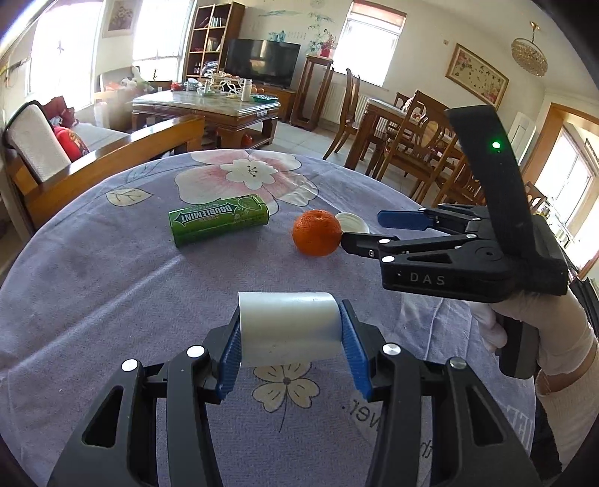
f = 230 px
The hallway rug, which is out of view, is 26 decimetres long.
1. From where the camera is, is the orange at x=316, y=232 the more distant one compared to the point at x=418, y=156? True or false?
False.
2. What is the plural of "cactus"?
Cacti or cactuses
3. Range to the purple flowered tablecloth at x=112, y=281? Roughly is fine.
5 inches.
4. Which lies at a shorter distance from the camera: the point at x=425, y=375 or the white cylinder at x=290, y=330?
The point at x=425, y=375.
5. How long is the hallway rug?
The hallway rug is 26 decimetres long.
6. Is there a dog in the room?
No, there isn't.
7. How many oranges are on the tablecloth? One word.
One
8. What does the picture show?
A gripper holds a white cylindrical object over a cloth-covered table in a living space, with a second, hand-held gripper beside it.
9. What is the depth value of the point at x=396, y=256? Roughly is fine.
5 inches.
